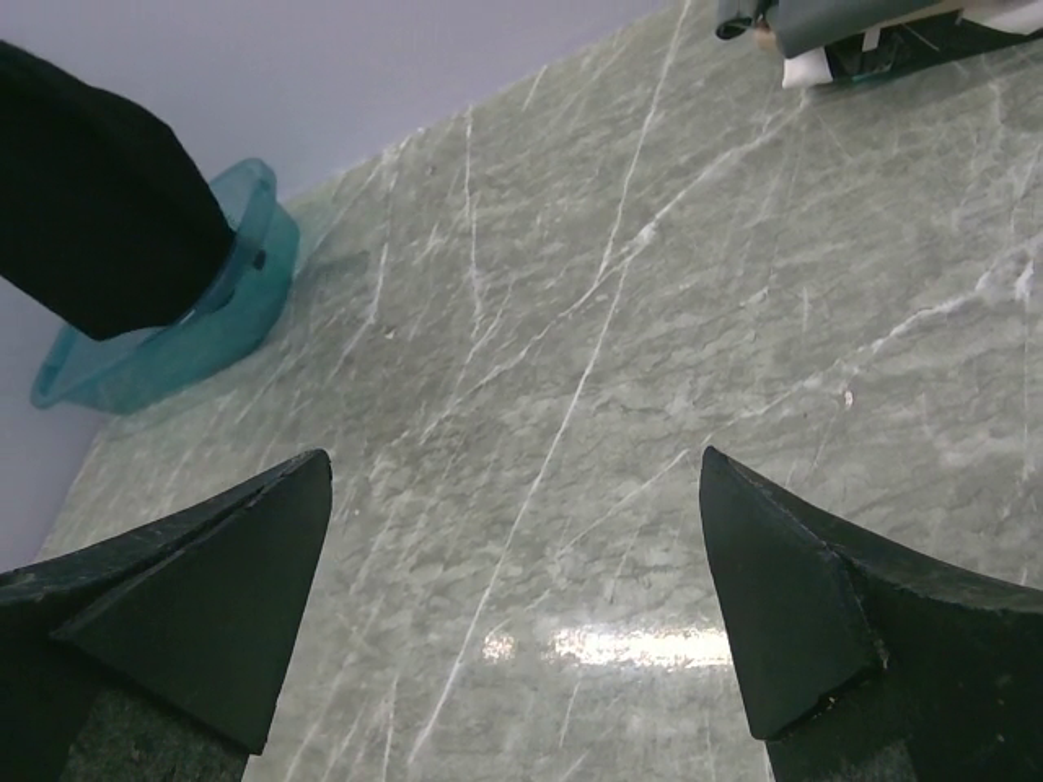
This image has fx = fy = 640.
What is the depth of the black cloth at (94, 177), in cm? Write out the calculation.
Physical size ~ 19.2 cm
Edges: (18, 287), (143, 108)
Apparent size = sqrt((143 - 18)**2 + (287 - 108)**2) = 218 px
Depth = focal length * physical size / apparent size = 640 * 19.2 / 218 = 56.4 cm
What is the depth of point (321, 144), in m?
0.741
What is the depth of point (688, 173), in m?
0.446
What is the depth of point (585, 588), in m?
0.336
